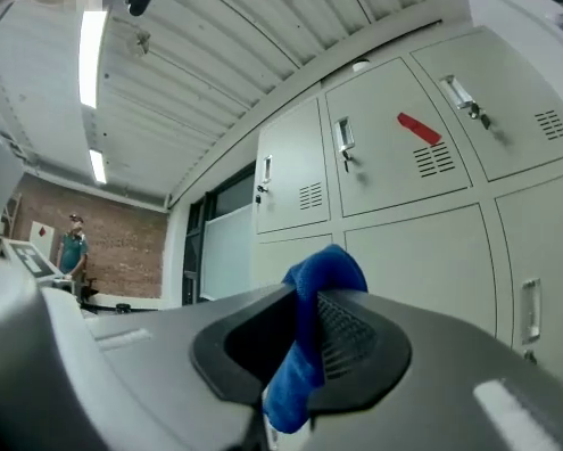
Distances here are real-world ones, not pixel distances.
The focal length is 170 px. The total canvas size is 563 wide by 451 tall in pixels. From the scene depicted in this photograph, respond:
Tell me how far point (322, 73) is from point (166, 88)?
152.0 centimetres

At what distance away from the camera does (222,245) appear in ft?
7.750

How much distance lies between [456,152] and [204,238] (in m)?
3.165

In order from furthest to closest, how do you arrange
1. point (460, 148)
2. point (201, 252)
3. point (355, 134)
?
1. point (201, 252)
2. point (355, 134)
3. point (460, 148)

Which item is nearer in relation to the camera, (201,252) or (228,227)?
(228,227)

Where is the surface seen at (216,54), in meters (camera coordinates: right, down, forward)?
(-0.605, -1.381, 1.001)

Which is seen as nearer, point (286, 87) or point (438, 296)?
point (438, 296)

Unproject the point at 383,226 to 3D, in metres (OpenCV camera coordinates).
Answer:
(0.190, 0.005, 0.289)

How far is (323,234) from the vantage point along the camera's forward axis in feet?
1.244

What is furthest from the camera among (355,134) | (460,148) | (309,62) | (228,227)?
(228,227)

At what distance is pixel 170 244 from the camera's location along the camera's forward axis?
3.600 meters

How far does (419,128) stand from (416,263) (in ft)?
0.895

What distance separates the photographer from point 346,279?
0.345ft

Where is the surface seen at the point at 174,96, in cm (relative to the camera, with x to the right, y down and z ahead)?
(-116.5, -127.4, 137.5)

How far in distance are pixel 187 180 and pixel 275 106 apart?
7.991ft

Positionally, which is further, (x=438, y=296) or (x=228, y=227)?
(x=228, y=227)

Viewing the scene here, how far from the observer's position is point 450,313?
185mm

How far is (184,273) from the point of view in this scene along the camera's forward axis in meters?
3.336

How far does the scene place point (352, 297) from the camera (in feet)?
0.281

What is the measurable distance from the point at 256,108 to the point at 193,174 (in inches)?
69.42

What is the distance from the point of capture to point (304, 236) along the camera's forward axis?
416mm

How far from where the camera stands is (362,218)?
0.321m

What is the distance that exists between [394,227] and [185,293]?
3.936 meters
